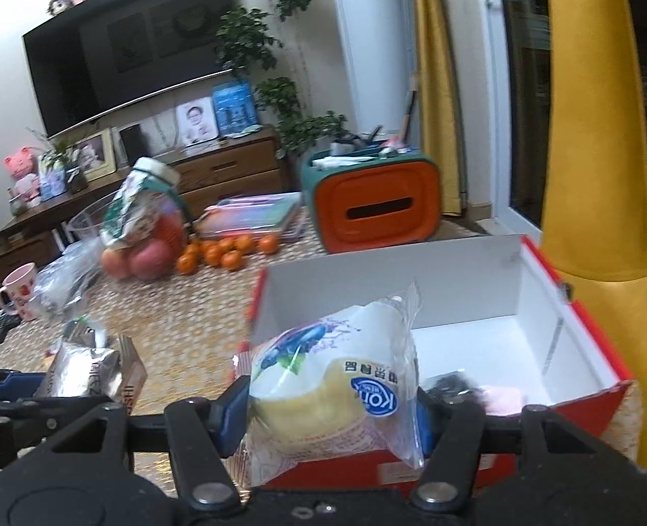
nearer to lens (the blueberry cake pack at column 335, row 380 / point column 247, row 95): blueberry cake pack at column 335, row 380
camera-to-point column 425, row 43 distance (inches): 52.5
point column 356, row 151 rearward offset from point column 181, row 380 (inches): 6.3
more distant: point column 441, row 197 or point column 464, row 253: point column 441, row 197
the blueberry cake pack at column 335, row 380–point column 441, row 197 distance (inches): 19.0
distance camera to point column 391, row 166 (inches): 20.0
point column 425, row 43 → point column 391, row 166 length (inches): 46.1
